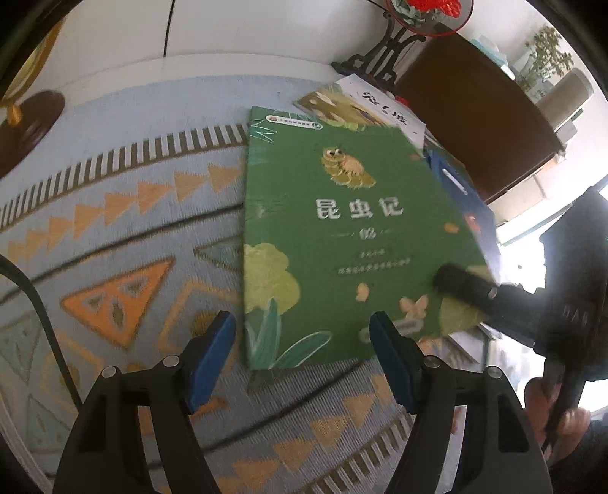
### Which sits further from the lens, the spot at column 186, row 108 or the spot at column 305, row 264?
spot at column 186, row 108

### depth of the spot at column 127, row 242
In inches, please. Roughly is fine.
4

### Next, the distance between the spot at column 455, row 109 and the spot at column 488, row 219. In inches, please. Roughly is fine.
11

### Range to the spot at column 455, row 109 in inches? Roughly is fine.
14

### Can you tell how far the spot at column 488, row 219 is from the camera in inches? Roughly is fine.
11

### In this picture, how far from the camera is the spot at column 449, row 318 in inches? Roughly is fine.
5

